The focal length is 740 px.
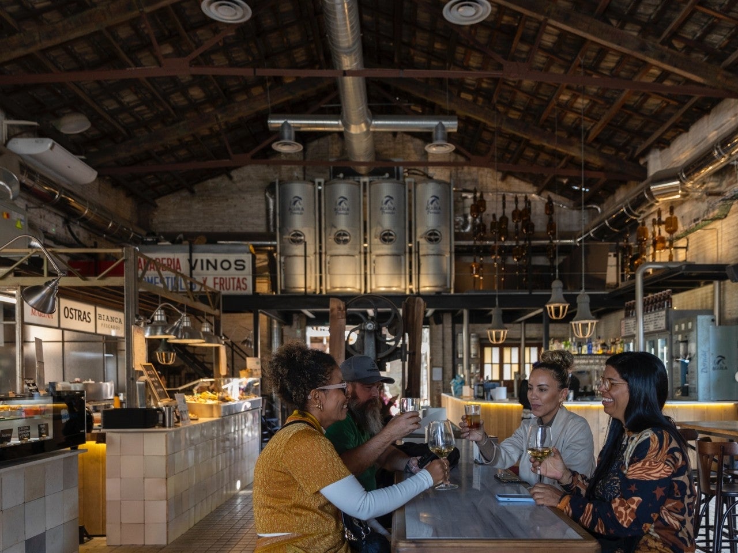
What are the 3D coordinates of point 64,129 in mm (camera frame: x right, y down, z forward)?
(-4520, -2176, 10938)

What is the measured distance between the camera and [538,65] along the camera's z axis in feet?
37.5

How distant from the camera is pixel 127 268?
278 inches

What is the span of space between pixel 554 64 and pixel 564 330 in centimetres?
1000

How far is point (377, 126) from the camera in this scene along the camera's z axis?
12984 mm

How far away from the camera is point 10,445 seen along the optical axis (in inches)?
170

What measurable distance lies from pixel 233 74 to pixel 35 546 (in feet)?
20.0

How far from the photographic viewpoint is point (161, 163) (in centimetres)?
1528

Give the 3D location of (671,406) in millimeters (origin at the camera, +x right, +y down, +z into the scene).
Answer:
(3971, 1704, 9664)

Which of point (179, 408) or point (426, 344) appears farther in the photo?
point (426, 344)

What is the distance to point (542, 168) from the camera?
13211 millimetres

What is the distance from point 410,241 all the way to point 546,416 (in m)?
13.7

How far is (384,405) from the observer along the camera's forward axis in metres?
4.85

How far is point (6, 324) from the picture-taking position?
32.5ft

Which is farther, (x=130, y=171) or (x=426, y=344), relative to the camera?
(x=426, y=344)

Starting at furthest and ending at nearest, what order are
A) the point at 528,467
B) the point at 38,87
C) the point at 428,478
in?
1. the point at 38,87
2. the point at 528,467
3. the point at 428,478

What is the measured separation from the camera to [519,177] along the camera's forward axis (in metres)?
18.2

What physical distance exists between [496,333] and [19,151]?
24.4 ft

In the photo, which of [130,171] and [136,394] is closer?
[136,394]

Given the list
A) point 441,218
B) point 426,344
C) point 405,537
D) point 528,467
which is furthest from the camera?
point 426,344

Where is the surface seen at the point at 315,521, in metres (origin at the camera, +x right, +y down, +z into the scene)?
(-0.17, 0.79, 2.37)

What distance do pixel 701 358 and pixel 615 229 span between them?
12.7 feet

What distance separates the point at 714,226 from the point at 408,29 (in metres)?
5.91
